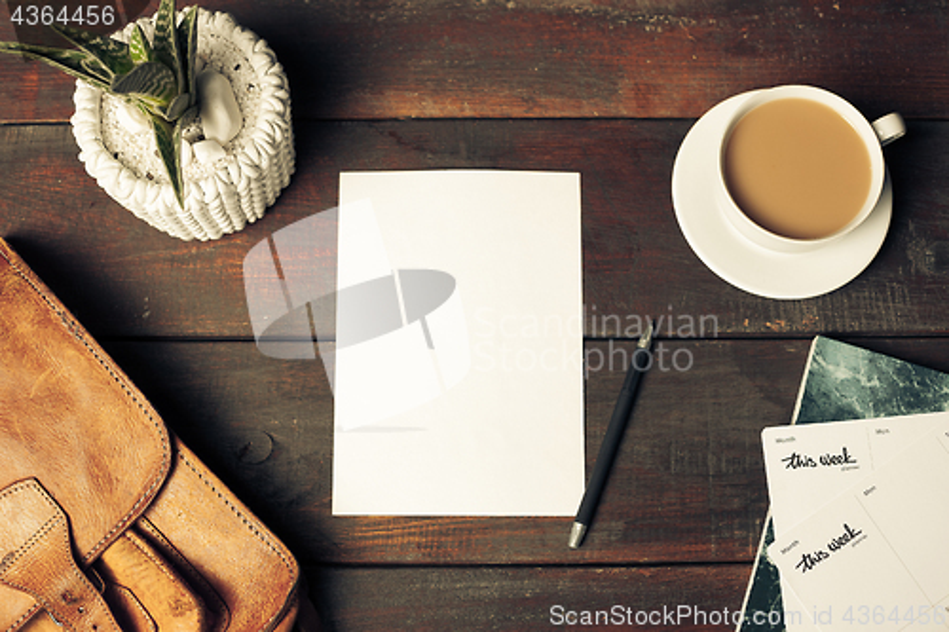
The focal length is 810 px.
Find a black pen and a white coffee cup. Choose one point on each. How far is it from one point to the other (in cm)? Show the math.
Black pen: at (612, 437), depth ≈ 48.6 cm
White coffee cup: at (856, 124), depth ≈ 46.2 cm
Difference across the image ≈ 22.8 cm
Depth difference = 48.6 - 46.2 = 2.4 cm
Distance = √(difference across the image² + depth difference²) = √(22.8² + 2.4²) = 22.9 cm
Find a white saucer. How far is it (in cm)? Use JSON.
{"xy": [752, 255], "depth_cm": 48.7}
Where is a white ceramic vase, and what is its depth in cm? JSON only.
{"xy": [204, 183], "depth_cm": 43.5}
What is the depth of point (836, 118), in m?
0.467
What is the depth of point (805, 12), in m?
0.527
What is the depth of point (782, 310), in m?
0.501
